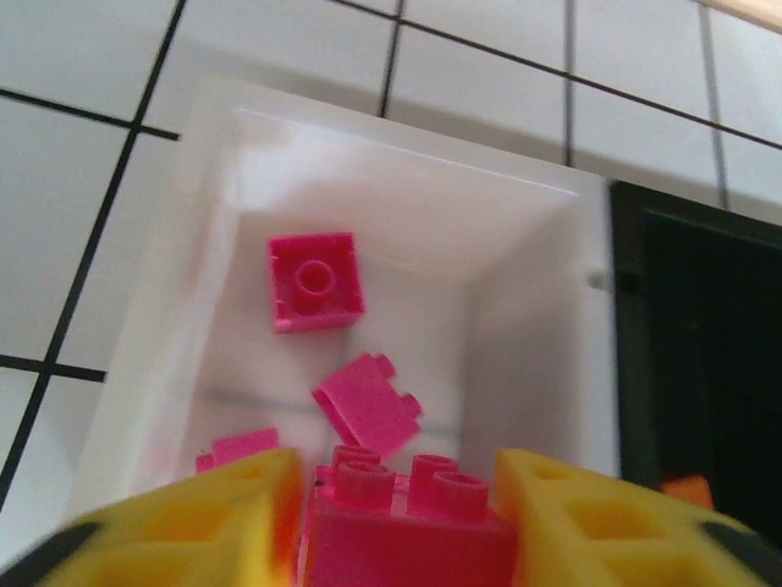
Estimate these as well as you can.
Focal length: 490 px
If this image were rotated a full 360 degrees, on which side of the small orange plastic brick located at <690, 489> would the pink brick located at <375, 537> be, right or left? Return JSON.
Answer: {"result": "left"}
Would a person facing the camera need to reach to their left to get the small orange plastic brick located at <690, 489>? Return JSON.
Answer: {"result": "yes"}
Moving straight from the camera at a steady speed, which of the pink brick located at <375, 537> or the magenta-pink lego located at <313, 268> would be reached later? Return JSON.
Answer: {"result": "the magenta-pink lego"}
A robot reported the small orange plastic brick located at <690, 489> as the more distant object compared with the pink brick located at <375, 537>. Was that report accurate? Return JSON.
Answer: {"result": "yes"}
